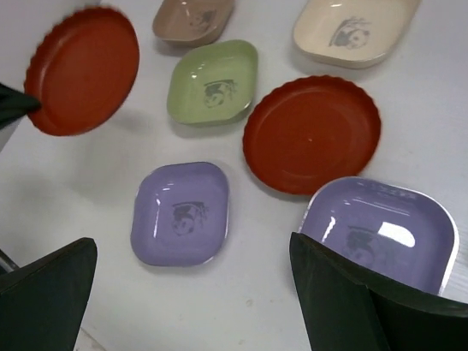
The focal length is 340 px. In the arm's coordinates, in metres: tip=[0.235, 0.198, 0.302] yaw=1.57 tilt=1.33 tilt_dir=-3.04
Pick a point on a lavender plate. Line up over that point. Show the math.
Lavender plate: at (392, 230)
Spot straight below the gripper: (296, 311)
Error right in the image ≈ 0.116 m
Error up in the image ≈ 0.077 m
Image right, in the arm's axes = (cos(yaw), sin(yaw)) = (cos(1.57), sin(1.57)) = (0.001, 1.000)
Image up, in the arm's axes = (-sin(yaw), cos(yaw)) = (-1.000, 0.001)
Move = error right × image right + error up × image up = 0.116 × (0.001, 1.000) + 0.077 × (-1.000, 0.001) = (-0.077, 0.116) m
New position = tip + move = (0.235, 0.198) + (-0.077, 0.116) = (0.158, 0.314) m
Length of the move = √((-0.077)² + 0.116²) = 0.139 m
Lined up to begin with (within 0.02 m)? 0.139 ≥ 0.02, so no
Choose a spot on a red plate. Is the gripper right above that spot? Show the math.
Red plate: at (311, 133)
Spot straight below the gripper: (296, 311)
Error right in the image ≈ 0.051 m
Error up in the image ≈ 0.222 m
Image right, in the arm's axes = (cos(yaw), sin(yaw)) = (cos(1.57), sin(1.57)) = (0.001, 1.000)
Image up, in the arm's axes = (-sin(yaw), cos(yaw)) = (-1.000, 0.001)
Move = error right × image right + error up × image up = 0.051 × (0.001, 1.000) + 0.222 × (-1.000, 0.001) = (-0.222, 0.051) m
New position = tip + move = (0.235, 0.198) + (-0.222, 0.051) = (0.013, 0.249) m
Length of the move = √((-0.222)² + 0.051²) = 0.228 m
Lined up (within 0.02 m)? 0.228 ≥ 0.02, so no
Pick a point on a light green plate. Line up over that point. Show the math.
Light green plate: at (213, 83)
Spot straight below the gripper: (296, 311)
Error right in the image ≈ -0.084 m
Error up in the image ≈ 0.353 m
Image right, in the arm's axes = (cos(yaw), sin(yaw)) = (cos(1.57), sin(1.57)) = (0.001, 1.000)
Image up, in the arm's axes = (-sin(yaw), cos(yaw)) = (-1.000, 0.001)
Move = error right × image right + error up × image up = -0.084 × (0.001, 1.000) + 0.353 × (-1.000, 0.001) = (-0.353, -0.084) m
New position = tip + move = (0.235, 0.198) + (-0.353, -0.084) = (-0.118, 0.114) m
Length of the move = √((-0.353)² + (-0.084)²) = 0.363 m
Lined up to begin with (within 0.02 m)? 0.363 ≥ 0.02, so no
